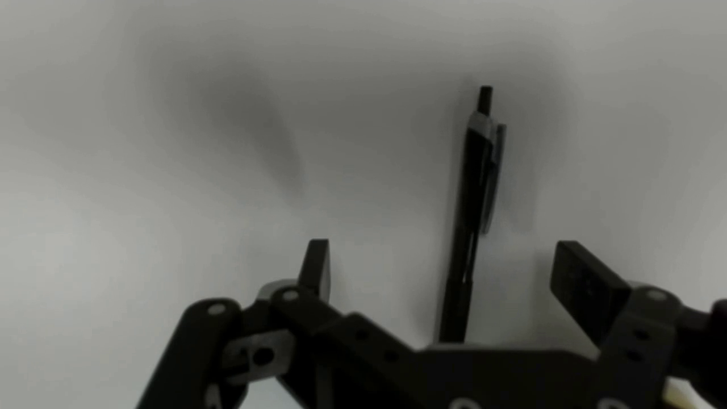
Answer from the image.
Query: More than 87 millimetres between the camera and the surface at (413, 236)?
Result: yes
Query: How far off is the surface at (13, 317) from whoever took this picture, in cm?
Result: 22.4 centimetres or so.
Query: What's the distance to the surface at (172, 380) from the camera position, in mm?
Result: About 84 millimetres.
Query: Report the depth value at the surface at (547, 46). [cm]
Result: 15.9 centimetres.
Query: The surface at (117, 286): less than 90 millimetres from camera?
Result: no
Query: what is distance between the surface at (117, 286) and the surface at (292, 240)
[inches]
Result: It comes to 3.8 inches.
